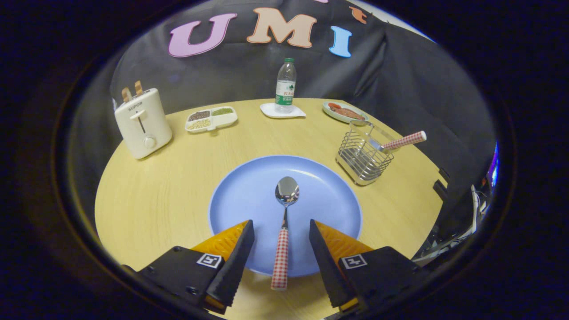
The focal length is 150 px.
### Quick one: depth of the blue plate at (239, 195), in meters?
It's about 0.204m away.

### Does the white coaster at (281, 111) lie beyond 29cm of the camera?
yes

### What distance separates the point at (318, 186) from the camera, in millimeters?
It's about 234mm away.

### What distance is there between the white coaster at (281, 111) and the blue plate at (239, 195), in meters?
roughly 0.376m

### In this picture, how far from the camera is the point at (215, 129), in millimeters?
I'd say 363mm.

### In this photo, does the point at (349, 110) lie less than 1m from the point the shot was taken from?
yes

